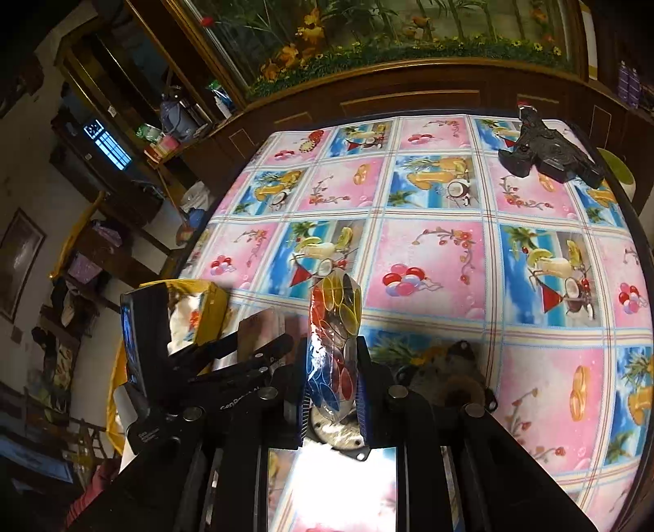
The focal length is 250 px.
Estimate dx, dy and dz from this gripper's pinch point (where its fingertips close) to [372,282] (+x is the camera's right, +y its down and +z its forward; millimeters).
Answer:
(47, -38, 175)

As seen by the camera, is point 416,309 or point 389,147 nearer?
point 416,309

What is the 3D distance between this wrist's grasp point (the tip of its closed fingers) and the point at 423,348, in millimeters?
151

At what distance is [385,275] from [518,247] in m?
0.18

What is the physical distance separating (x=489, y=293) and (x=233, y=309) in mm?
347

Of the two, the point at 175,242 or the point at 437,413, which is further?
the point at 175,242

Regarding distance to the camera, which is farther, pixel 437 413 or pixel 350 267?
pixel 350 267

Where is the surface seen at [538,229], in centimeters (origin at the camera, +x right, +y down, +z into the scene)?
(27.0, -7.1, 24.9)

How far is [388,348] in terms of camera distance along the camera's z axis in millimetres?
259

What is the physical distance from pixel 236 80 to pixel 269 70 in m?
0.22

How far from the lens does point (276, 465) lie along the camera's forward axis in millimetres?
231

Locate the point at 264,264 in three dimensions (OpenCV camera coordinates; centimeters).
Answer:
(-10.6, -3.0, 38.8)

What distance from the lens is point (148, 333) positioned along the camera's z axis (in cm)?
14.3

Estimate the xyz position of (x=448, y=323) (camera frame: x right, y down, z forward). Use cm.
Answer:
(12.2, 4.1, 24.8)

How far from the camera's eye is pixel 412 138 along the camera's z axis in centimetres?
42.2

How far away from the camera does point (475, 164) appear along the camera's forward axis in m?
0.34

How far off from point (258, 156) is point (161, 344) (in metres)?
0.56

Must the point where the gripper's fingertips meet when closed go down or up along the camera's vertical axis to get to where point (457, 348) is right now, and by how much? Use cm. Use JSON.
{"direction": "down", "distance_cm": 2.8}

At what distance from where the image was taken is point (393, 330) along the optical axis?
0.27 metres

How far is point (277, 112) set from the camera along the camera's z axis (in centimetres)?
116.0

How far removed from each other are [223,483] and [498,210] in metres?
0.38

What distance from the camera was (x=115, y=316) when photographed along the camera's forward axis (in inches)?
88.19

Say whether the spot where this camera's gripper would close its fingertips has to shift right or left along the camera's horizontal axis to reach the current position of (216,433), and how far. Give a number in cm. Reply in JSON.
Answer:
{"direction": "left", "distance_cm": 3.8}

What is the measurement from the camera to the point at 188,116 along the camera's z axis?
1.22 metres

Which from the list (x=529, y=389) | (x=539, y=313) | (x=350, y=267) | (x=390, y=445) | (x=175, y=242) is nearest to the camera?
(x=390, y=445)

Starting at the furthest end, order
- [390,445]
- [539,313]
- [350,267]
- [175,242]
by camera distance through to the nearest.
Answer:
[175,242]
[350,267]
[539,313]
[390,445]

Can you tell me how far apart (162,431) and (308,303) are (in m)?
0.27
